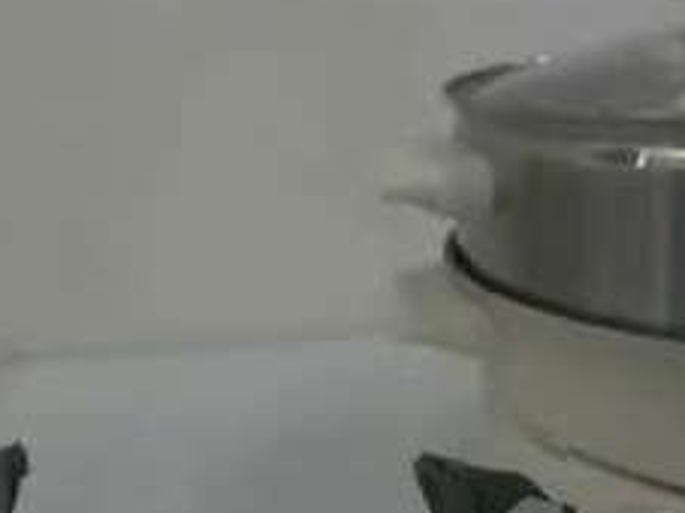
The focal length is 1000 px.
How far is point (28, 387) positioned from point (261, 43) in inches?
11.92

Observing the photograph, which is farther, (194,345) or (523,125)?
(194,345)

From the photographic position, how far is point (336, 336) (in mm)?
771

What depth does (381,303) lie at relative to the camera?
0.78 m

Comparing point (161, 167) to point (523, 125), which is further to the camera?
point (161, 167)

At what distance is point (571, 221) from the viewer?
0.36 m

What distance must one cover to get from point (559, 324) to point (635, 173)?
63 millimetres

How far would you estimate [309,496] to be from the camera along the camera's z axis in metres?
0.55

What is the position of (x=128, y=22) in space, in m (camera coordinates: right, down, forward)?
(-0.157, -0.170, 0.705)

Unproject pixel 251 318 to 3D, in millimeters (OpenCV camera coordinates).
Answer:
(-72, 47, 769)

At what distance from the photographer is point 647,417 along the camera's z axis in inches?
14.27

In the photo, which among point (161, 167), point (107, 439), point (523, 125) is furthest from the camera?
point (161, 167)

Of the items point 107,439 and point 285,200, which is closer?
point 107,439

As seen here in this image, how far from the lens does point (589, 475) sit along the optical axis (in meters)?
0.39

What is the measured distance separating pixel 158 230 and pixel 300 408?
18.6 cm

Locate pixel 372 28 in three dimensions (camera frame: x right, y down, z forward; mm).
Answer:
(19, -165, 729)

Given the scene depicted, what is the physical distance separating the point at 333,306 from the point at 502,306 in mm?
387

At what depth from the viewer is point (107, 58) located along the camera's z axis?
2.327 ft

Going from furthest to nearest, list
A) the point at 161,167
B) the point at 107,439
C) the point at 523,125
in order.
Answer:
1. the point at 161,167
2. the point at 107,439
3. the point at 523,125

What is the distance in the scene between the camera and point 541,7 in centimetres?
74.0

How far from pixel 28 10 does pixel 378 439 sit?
1.276 ft

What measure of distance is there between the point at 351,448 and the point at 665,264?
1.002 feet

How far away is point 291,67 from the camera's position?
2.389ft
